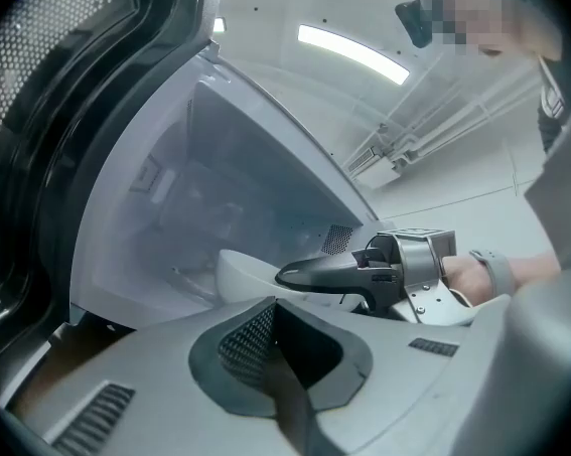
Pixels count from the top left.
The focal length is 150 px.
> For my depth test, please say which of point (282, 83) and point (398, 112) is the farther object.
point (282, 83)
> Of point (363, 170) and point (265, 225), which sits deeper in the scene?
point (363, 170)
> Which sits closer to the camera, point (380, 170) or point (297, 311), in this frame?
point (297, 311)
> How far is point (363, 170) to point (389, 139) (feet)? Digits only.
2.5
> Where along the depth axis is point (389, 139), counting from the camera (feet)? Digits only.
7.1
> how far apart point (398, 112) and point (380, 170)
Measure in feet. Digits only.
3.5
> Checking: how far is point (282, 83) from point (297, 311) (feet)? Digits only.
10.5
